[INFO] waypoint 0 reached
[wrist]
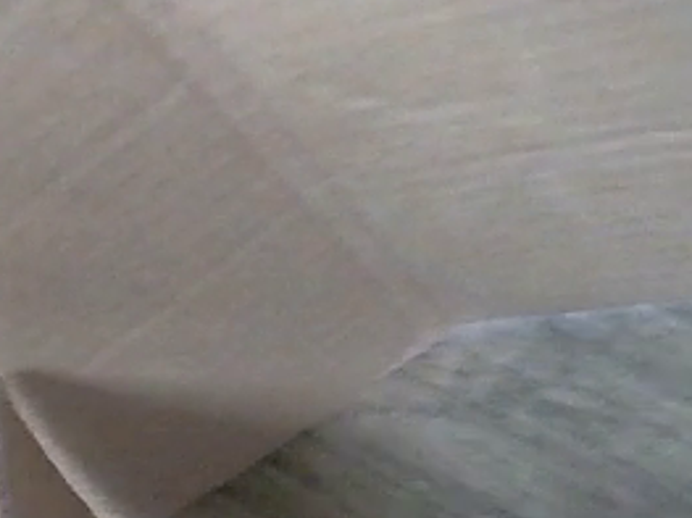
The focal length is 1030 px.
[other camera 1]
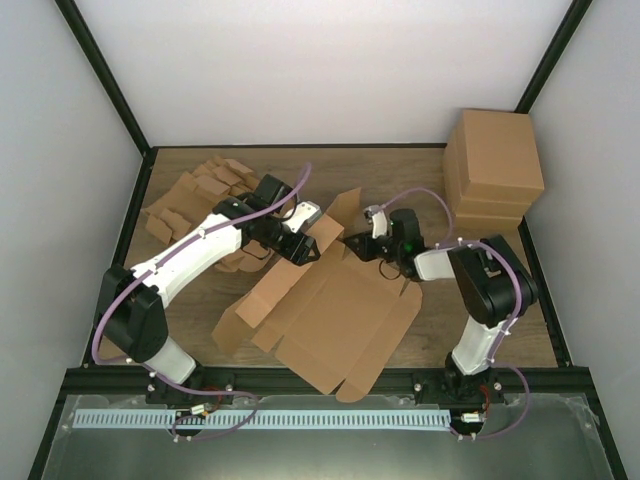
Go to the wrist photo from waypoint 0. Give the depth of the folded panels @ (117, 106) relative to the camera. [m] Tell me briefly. It's about 0.104 metres away.
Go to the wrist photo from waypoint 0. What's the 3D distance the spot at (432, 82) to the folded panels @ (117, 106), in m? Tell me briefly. roughly 0.032 metres
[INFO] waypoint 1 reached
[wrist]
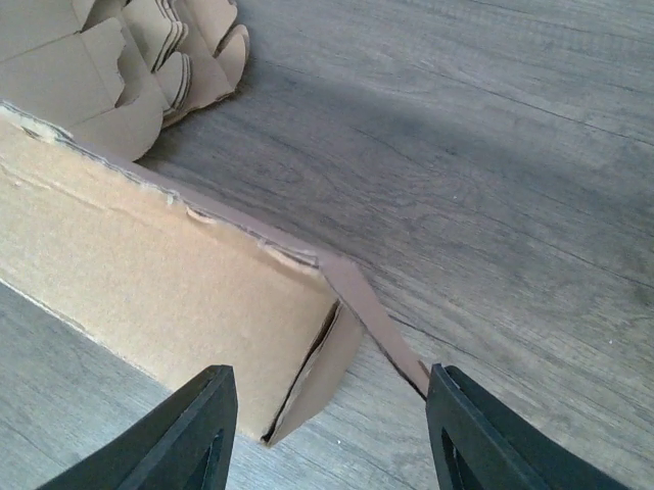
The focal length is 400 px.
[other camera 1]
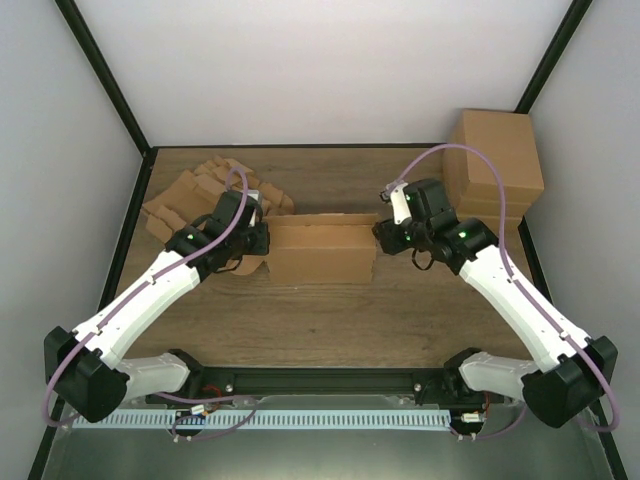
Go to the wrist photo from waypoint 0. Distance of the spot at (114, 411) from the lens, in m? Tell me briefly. Roughly 0.141 metres.
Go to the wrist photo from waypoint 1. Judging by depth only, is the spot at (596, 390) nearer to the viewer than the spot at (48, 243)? no
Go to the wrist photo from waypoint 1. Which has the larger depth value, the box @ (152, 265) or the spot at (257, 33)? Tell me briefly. Probably the spot at (257, 33).
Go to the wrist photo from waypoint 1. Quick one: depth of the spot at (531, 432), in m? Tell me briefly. Close to 0.062 metres.
